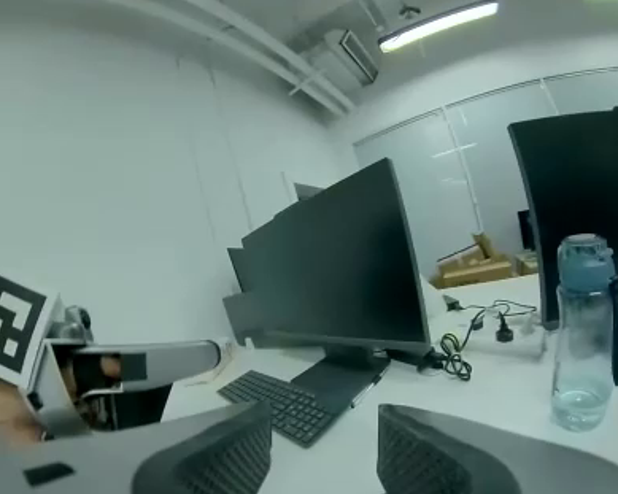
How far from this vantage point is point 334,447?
0.309 m

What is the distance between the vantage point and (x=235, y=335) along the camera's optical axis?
1.036 metres

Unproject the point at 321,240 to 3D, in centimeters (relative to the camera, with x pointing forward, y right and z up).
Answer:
(49.5, 2.6, 1.4)

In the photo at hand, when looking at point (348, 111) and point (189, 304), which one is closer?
point (189, 304)

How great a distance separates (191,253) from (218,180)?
55.9 centimetres

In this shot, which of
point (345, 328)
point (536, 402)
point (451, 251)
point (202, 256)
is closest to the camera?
point (536, 402)

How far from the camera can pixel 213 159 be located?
158.0 centimetres

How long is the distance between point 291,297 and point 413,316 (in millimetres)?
330

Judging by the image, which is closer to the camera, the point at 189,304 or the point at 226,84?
the point at 189,304

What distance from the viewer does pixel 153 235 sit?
3.736 feet

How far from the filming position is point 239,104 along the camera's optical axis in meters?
1.929

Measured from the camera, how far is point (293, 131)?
2.482 meters

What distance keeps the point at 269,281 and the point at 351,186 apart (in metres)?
0.374

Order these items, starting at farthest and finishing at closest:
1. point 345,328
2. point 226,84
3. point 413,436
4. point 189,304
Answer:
point 226,84 → point 189,304 → point 345,328 → point 413,436

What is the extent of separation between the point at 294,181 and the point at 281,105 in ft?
3.079

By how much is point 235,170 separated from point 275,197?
0.399 meters

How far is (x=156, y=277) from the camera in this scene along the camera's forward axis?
109.0 cm

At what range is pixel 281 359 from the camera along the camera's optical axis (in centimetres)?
76.6

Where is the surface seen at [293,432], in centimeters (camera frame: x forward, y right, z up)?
(35.6, -3.4, -33.5)

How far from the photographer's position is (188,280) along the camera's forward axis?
1.215m

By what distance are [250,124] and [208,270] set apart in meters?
1.332

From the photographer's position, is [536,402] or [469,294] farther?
[469,294]

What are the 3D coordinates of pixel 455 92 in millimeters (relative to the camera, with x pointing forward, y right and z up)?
(2257, 1566, 1786)
